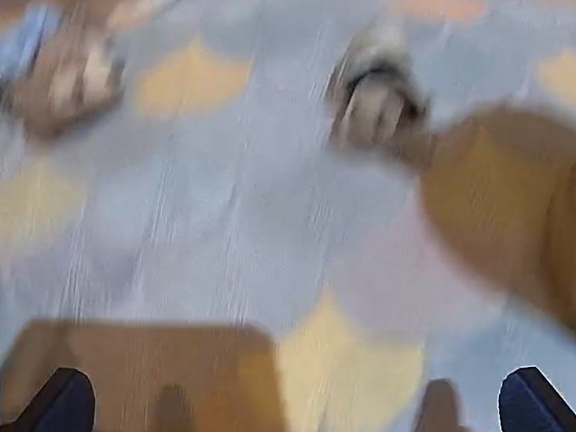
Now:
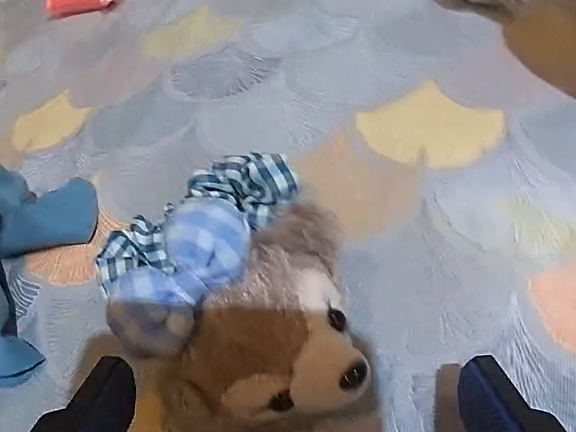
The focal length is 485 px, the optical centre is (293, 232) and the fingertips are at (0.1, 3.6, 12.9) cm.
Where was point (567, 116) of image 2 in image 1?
[504, 336]
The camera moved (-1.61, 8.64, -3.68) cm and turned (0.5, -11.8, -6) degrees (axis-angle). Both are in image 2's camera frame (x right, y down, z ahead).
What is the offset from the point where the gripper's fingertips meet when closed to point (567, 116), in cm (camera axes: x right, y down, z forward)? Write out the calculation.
Match in image 1: (504, 336)
Lens distortion: too large to triangulate
Estimated depth ≈ 16.2 cm
Right of the camera ≈ 10.6 cm
Down from the camera ≈ -4.5 cm
Offset = (right, down, depth) - fingertips = (10.6, -4.5, 16.2) - (0.1, 3.6, 12.9) = (10.5, -8.1, 3.3) cm
Between the fingers? no
